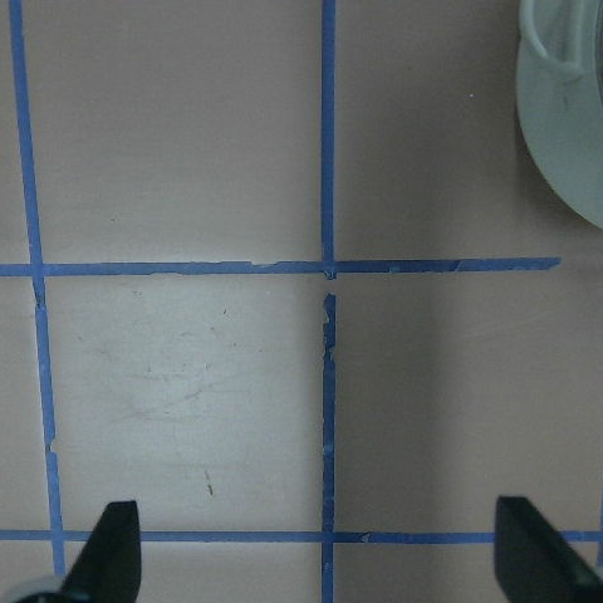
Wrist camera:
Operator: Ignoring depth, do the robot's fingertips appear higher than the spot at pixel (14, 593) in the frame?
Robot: Yes.
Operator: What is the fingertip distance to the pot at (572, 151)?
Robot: Looks like 311 mm.
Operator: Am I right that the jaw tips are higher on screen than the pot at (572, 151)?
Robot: No.
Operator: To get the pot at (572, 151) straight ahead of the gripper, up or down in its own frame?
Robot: The gripper should go up.
